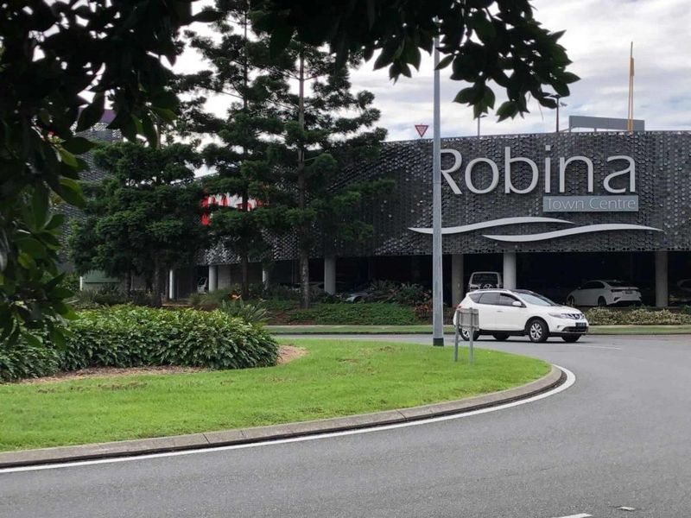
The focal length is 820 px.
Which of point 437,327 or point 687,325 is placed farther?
point 687,325

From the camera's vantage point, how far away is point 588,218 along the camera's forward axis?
38.4m

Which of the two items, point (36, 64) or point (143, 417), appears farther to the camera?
point (143, 417)

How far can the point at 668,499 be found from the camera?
650 centimetres

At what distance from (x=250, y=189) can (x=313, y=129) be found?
4473 mm

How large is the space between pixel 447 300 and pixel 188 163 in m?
15.8

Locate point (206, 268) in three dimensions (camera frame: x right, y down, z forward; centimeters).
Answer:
(-1193, 85, 7062)

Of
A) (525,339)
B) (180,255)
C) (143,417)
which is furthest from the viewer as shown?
(180,255)

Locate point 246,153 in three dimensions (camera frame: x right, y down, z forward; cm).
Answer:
(-449, -480, 3725)

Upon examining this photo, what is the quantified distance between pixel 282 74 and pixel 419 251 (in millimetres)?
10885

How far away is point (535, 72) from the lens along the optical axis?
400 centimetres

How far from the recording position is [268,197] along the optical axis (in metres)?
36.2

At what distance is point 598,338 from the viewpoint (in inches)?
1022

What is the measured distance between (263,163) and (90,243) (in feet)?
42.6

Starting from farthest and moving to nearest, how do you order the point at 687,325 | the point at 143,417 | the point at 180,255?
the point at 180,255 > the point at 687,325 > the point at 143,417

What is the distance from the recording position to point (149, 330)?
15297 millimetres

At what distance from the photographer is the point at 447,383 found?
1259 cm

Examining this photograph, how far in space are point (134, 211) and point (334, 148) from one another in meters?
9.53

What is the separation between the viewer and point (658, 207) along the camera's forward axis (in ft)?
125

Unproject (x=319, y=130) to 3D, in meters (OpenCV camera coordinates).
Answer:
(-1.15, -5.59, 35.78)

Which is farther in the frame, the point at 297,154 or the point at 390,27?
the point at 297,154

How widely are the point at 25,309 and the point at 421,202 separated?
37.6m

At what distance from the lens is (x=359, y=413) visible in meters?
10.1
